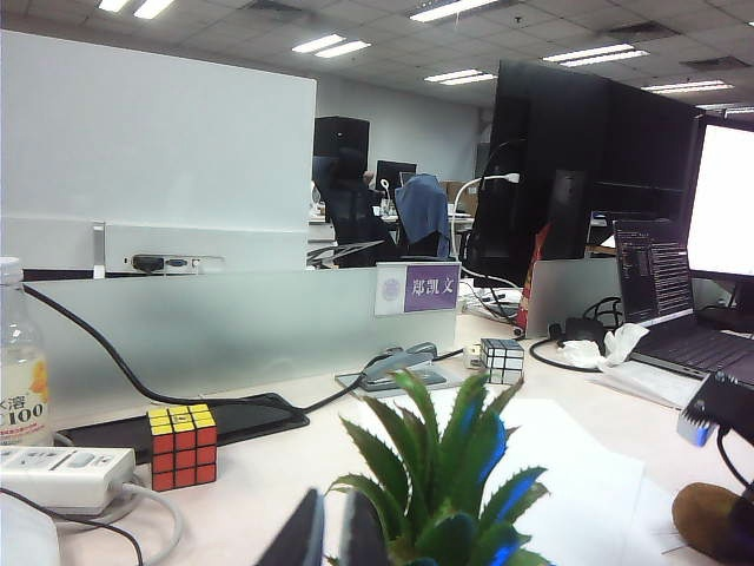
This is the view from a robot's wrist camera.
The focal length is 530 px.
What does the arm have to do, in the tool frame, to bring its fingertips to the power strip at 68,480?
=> left by 25.0 cm, down by 27.0 cm, forward by 23.6 cm
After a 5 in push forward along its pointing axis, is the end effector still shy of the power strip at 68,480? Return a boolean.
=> true
